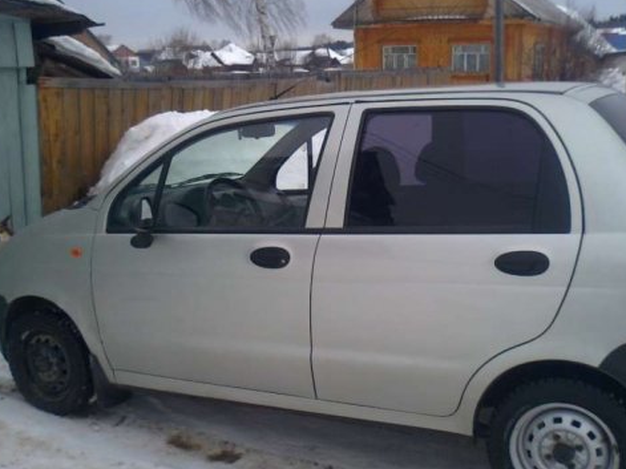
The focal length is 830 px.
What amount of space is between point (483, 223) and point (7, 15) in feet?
18.8

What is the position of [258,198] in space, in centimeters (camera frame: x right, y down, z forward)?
(-27, -18, 415)

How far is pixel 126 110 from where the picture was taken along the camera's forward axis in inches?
416

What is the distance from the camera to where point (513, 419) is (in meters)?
3.34

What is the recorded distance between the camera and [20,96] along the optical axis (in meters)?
7.87

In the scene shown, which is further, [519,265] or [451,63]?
[451,63]

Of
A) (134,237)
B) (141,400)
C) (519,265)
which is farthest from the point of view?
(141,400)

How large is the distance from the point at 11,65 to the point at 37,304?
378 centimetres

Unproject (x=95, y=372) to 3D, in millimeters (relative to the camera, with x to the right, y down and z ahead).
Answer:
(-1168, 741, 4467)

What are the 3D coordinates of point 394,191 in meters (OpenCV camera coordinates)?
(0.36, -0.19, 3.62)

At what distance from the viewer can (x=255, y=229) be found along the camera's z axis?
12.8 feet

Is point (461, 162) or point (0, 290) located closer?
point (461, 162)

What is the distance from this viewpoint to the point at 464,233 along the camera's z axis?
11.1ft

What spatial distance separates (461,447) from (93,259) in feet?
7.00

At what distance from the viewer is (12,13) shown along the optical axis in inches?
294

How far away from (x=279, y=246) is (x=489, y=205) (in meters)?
0.97

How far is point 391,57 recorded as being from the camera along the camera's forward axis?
34019mm

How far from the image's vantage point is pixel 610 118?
3336mm

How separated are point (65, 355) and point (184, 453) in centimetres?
90

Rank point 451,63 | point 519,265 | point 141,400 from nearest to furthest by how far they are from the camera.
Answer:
point 519,265 < point 141,400 < point 451,63

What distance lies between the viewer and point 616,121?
334cm

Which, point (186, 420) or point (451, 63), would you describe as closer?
point (186, 420)

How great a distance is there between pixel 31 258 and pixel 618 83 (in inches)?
1264
